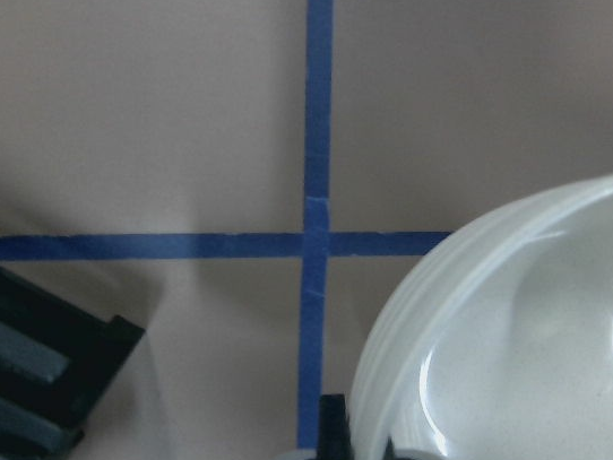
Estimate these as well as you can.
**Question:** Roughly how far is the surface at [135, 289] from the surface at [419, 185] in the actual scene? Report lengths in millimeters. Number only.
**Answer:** 120

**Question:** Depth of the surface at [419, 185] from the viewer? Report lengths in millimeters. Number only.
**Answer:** 210

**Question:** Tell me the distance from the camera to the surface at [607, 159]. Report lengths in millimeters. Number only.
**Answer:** 215

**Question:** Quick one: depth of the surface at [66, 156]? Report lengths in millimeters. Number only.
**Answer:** 196

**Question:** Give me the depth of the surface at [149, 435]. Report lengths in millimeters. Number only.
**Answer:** 215

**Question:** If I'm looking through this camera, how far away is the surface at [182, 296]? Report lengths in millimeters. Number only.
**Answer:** 208

